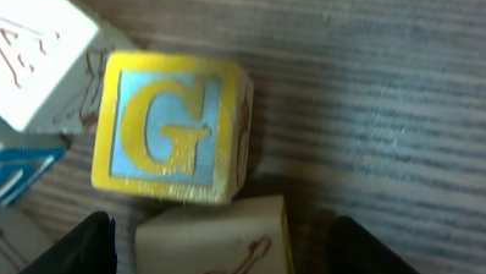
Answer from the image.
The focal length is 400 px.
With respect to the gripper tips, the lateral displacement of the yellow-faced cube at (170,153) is 0.5 in left.
